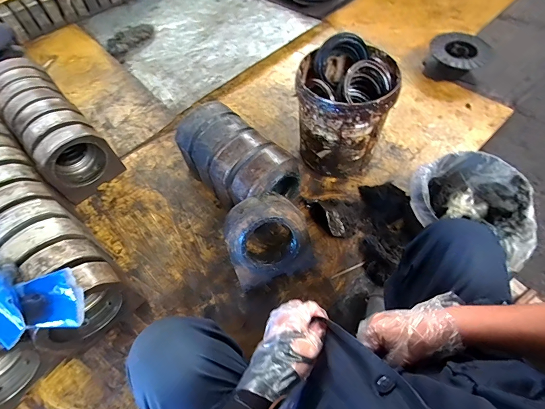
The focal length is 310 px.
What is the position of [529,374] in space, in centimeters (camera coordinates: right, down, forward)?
(26.9, 17.8, 32.7)

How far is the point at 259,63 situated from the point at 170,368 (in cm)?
154.3

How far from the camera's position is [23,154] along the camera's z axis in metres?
1.04

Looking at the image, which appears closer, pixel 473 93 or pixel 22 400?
pixel 22 400

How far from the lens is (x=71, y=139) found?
102.5cm

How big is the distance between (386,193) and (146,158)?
3.057 feet

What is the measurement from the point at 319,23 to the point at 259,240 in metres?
1.32

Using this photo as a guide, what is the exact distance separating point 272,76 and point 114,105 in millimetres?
753

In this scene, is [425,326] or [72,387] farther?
[72,387]

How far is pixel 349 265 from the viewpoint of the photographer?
984 millimetres

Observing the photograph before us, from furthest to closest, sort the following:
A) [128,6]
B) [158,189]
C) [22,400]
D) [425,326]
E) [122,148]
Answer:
[128,6], [122,148], [158,189], [22,400], [425,326]

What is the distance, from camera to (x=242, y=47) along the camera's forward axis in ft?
5.28

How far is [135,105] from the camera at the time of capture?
141.5 centimetres

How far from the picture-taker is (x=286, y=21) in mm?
1726

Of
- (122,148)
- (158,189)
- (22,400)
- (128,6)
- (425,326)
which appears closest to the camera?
(425,326)

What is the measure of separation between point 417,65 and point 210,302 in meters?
1.58

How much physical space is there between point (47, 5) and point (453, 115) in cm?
223.2

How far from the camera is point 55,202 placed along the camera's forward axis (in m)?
0.94

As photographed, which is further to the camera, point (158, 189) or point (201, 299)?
point (158, 189)

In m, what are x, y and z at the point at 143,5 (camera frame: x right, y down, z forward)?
(-0.821, -1.266, 1.988)

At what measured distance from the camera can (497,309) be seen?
15.10 inches

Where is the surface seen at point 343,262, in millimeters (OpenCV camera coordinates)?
(226, 184, 988)

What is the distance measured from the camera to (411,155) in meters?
1.26
